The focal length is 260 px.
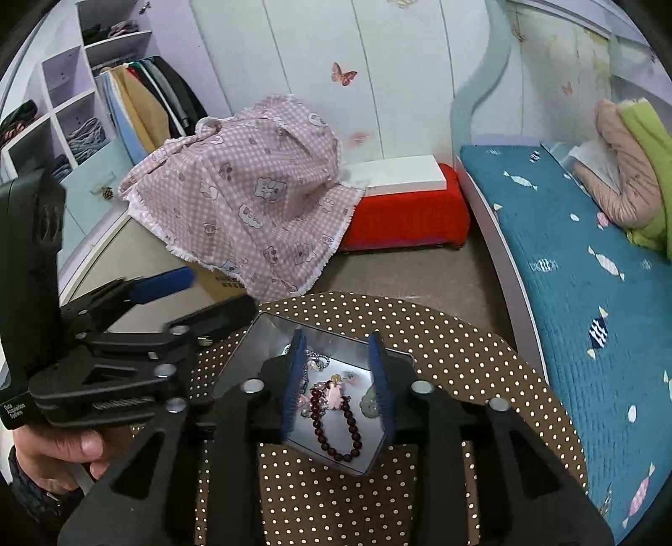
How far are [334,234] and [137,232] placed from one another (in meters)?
0.825

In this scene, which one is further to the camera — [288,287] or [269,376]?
[288,287]

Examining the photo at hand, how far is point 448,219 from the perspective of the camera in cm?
110.0

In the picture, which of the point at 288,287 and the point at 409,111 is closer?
the point at 288,287

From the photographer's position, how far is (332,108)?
1.104 meters

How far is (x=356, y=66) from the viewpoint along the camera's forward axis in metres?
0.926

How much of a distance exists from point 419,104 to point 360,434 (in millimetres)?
1328

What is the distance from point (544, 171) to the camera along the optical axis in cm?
83.2

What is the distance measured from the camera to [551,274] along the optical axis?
1.741ft

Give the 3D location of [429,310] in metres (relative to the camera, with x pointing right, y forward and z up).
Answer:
(0.101, 0.268, -0.040)

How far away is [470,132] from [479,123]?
78 millimetres

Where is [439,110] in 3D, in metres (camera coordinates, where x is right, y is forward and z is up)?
(0.509, 1.019, 0.805)

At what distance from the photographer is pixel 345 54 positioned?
883 millimetres

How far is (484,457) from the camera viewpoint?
0.052 m

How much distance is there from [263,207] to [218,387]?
2.369 ft

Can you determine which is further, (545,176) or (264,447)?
(545,176)

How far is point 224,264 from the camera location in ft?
2.854

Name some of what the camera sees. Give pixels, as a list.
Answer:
- dark red bead bracelet [336, 429]
